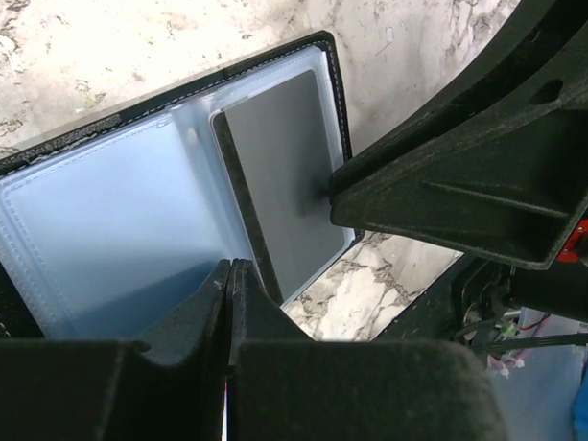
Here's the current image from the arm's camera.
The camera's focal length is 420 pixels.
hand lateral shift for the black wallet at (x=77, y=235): Left: 0.044 m
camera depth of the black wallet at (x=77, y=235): 0.121 m
